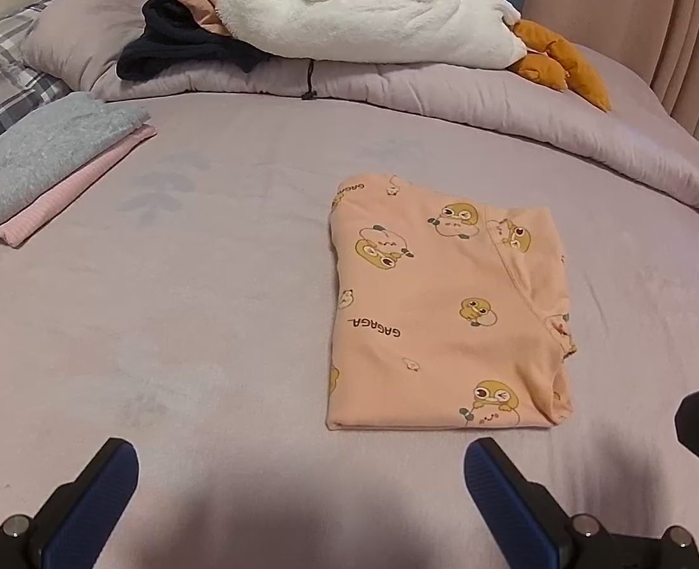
What is the depth value of point (125, 223)?
[A] 63.1 cm [B] 32.1 cm
[B] 32.1 cm
what is distance of point (531, 69) to the camera
[A] 144.4 cm [B] 228.1 cm [C] 57.9 cm [D] 91.4 cm
[C] 57.9 cm
Is it the case that point (492, 507) is closer to the camera than point (83, 299)?
[A] Yes [B] No
[A] Yes
Could you estimate how far point (519, 48) is from the camera?
[A] 26.7 cm [B] 55.7 cm
[B] 55.7 cm
Point (83, 299) and point (77, 299): distance?
0.6 cm
Tell me the distance from the viewpoint to point (143, 260).
[A] 8.8 cm [B] 29.0 cm [C] 16.0 cm [D] 4.9 cm
[B] 29.0 cm
